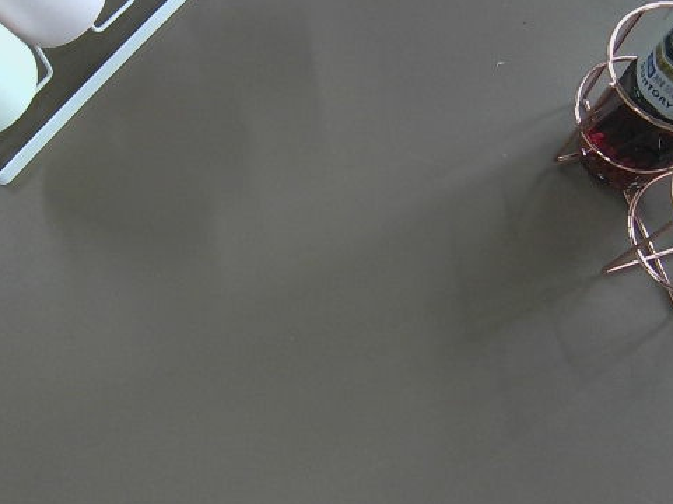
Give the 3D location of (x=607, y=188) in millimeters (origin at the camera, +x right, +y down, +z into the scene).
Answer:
(198, -47, 464)

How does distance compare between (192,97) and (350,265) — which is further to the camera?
(192,97)

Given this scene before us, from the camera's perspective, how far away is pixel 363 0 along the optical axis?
50.9cm

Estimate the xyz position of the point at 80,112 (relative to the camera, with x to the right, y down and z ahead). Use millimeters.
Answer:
(-183, -100, 480)

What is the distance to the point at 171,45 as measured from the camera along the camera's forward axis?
49.6cm

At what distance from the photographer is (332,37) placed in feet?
1.637

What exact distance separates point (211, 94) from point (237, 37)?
52mm

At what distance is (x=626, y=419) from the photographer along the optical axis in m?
0.416

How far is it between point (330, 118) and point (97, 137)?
0.546 ft

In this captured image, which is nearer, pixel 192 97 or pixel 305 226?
pixel 305 226

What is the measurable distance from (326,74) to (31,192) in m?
0.224

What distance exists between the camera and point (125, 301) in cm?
43.9

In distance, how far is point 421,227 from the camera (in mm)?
454

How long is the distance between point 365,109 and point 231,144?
0.101 meters

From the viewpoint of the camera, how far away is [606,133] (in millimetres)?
414

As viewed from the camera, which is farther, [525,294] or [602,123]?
[525,294]

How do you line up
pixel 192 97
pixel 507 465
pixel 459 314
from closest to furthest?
pixel 507 465 → pixel 459 314 → pixel 192 97

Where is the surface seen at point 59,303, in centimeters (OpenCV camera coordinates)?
(-18.1, 3.3, 43.9)

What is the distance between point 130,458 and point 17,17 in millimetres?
269

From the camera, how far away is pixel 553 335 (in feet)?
1.418

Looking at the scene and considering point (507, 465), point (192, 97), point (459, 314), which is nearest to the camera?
point (507, 465)

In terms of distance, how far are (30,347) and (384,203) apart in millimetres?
250

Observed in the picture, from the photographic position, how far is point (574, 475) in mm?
406
